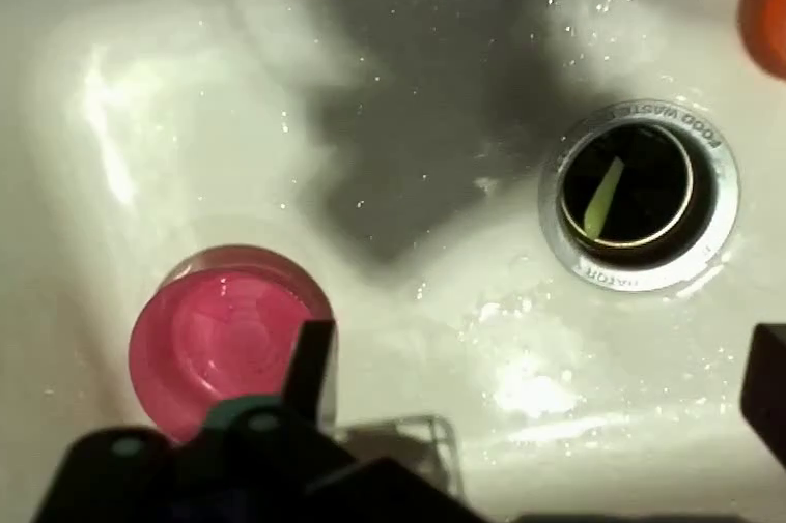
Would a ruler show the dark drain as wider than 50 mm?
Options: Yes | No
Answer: Yes
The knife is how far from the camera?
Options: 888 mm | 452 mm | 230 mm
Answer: 452 mm
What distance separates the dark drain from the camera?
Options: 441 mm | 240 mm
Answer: 441 mm
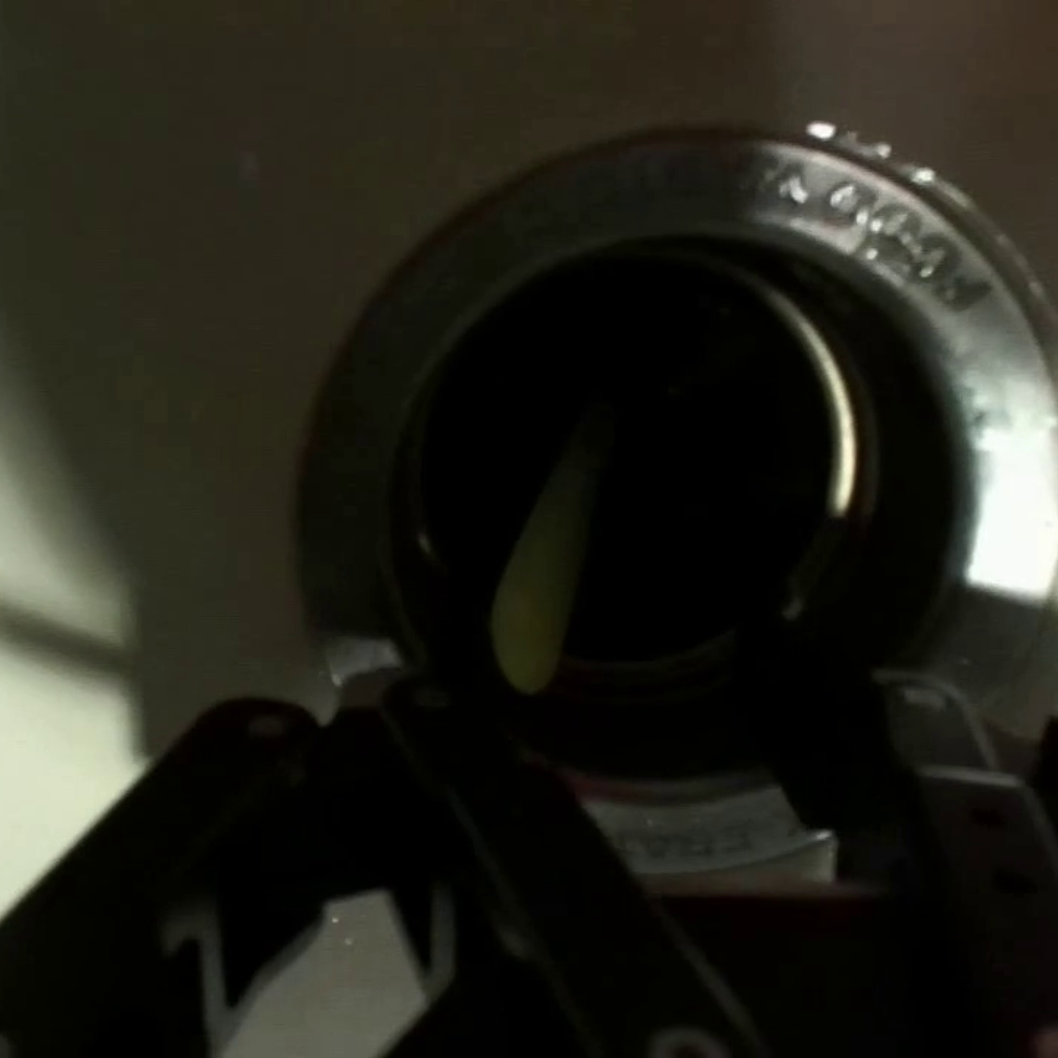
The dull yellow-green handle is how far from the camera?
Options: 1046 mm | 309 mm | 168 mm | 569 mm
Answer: 168 mm
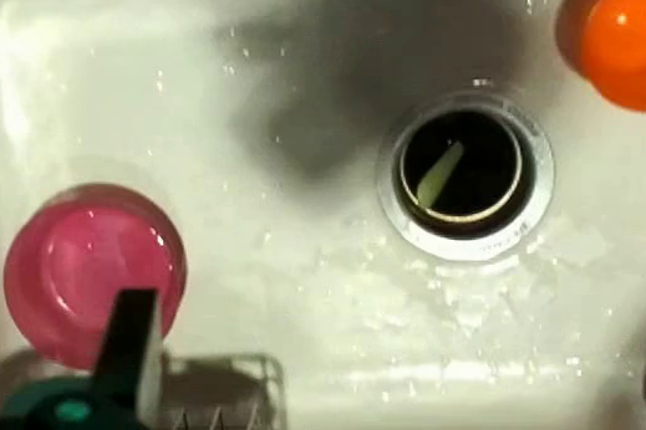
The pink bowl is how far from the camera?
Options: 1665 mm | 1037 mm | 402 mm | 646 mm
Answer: 646 mm
